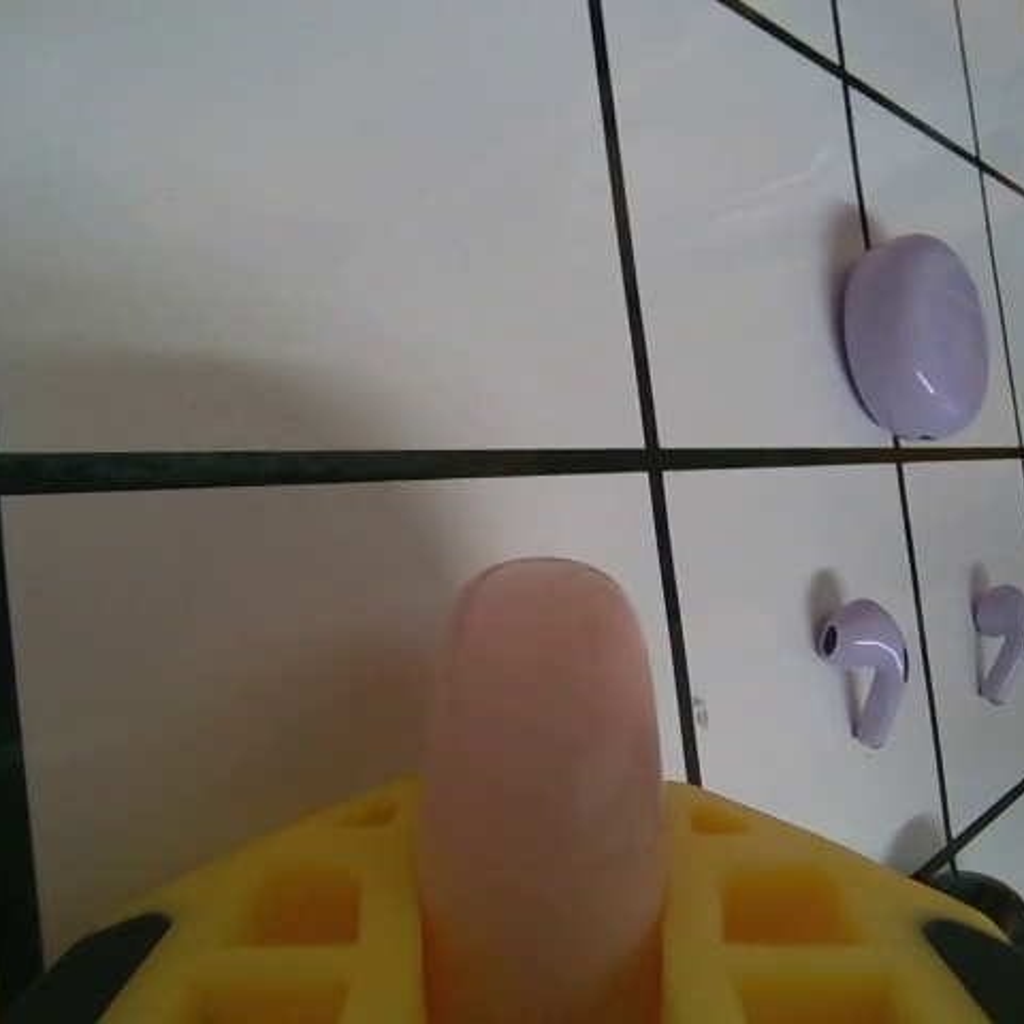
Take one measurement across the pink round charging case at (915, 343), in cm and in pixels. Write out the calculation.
Real size ~ 4.7 cm
Endpoints: (906, 235), (923, 437)
Apparent size = sqrt((923 - 906)**2 + (437 - 235)**2) = 203 px
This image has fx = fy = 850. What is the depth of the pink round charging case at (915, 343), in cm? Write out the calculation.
Depth = focal length * real size / apparent size = 850 * 4.7 / 203 = 19.7 cm
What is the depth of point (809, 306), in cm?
19.0
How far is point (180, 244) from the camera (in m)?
0.092
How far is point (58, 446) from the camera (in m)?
0.082
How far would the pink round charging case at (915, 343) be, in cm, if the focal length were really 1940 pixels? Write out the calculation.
Depth = focal length * real size / apparent size = 1940 * 4.7 / 203 = 44.9 cm
